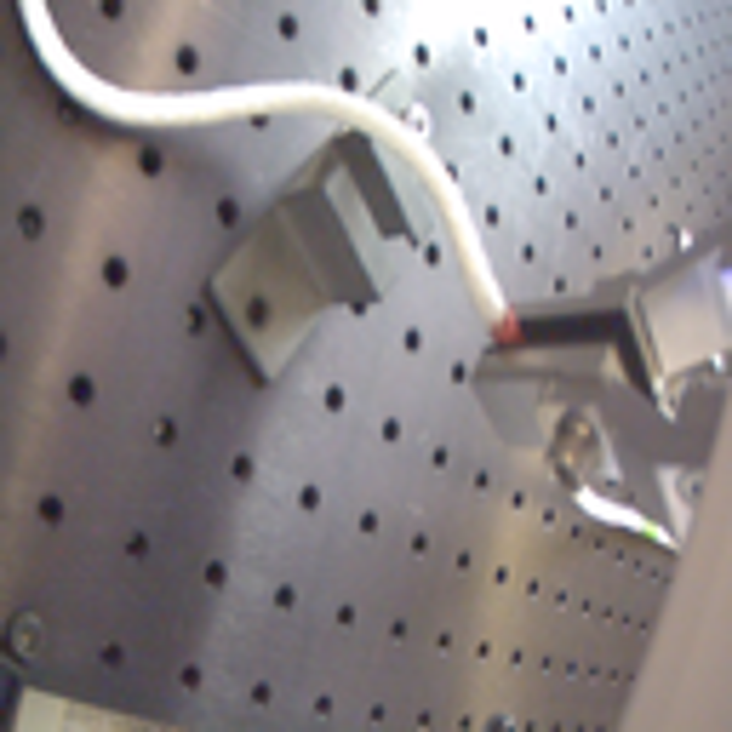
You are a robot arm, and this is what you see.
what depth is the spot at <580, 225> at
No need to be exact. Reply in plain English.
Answer:
Approximately 267 mm.
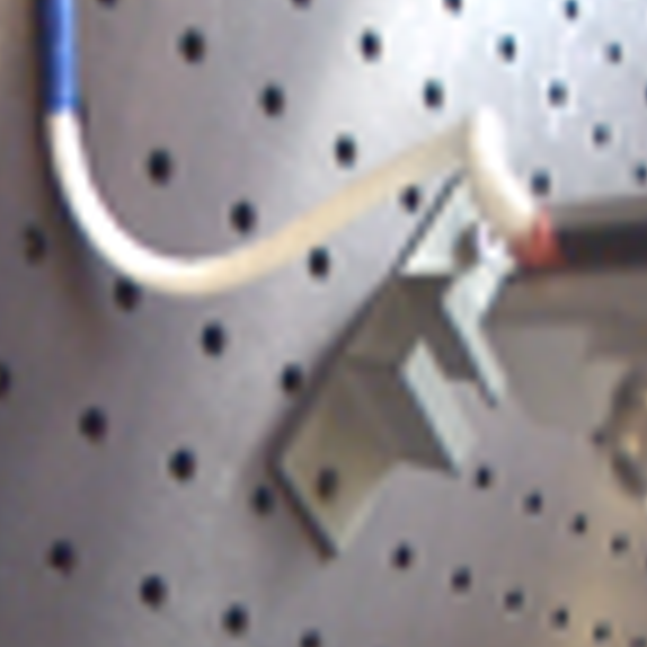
what depth is the spot at <110, 243> at
No need to be exact. Reply in plain English.
Answer:
Approximately 205 mm.
